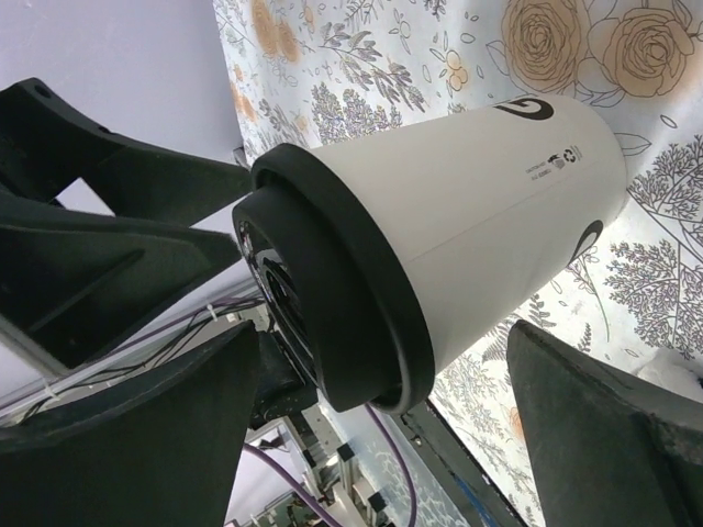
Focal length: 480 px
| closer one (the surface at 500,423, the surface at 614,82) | The surface at 614,82 |
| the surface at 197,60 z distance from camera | 550 mm |
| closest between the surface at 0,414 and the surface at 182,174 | The surface at 182,174 |
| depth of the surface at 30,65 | 472 mm |
